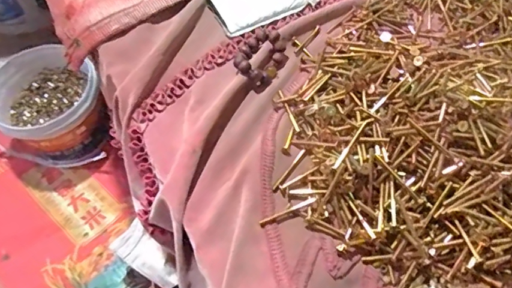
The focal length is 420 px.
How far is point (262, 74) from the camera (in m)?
0.567
